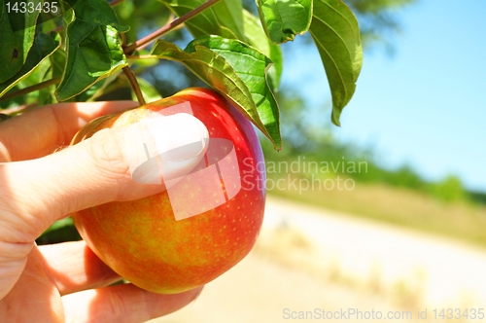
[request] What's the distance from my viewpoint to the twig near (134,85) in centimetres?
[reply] ~29.7 centimeters
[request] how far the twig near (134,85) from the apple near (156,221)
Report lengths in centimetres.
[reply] ~5.5 centimeters
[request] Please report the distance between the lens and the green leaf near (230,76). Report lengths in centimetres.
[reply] ~26.4 centimeters
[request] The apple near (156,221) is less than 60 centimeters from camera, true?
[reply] Yes
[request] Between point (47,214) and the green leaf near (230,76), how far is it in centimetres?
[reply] ~7.9 centimeters
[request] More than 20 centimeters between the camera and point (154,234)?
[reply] Yes
